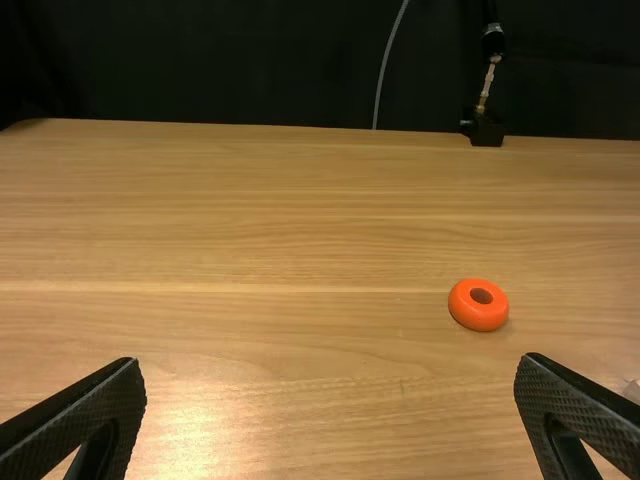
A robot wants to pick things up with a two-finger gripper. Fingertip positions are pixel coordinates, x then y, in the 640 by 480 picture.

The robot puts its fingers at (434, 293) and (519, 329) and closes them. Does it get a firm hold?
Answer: Yes

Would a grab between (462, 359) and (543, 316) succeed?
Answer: No

